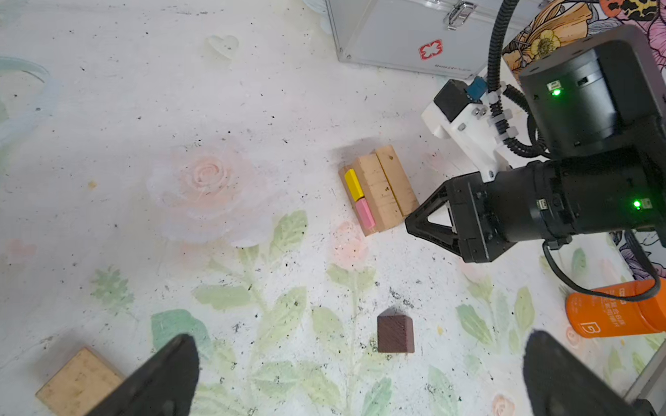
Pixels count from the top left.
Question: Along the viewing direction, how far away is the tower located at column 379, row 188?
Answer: 0.345 metres

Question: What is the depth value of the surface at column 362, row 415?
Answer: 0.317 metres

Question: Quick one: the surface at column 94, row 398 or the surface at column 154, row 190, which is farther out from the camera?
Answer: The surface at column 154, row 190

